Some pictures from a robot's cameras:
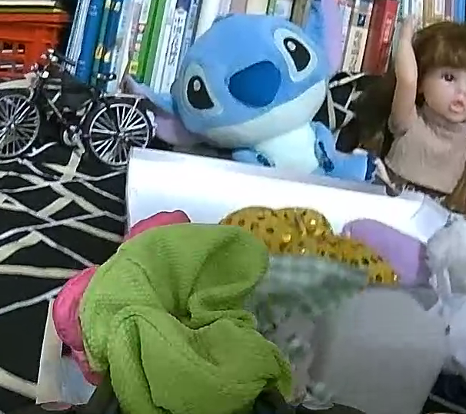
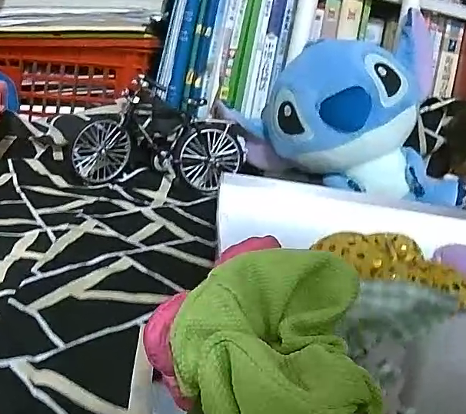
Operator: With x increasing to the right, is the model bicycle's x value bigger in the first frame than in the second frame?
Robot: no
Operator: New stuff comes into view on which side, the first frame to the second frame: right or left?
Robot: left
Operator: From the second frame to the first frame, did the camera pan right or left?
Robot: right
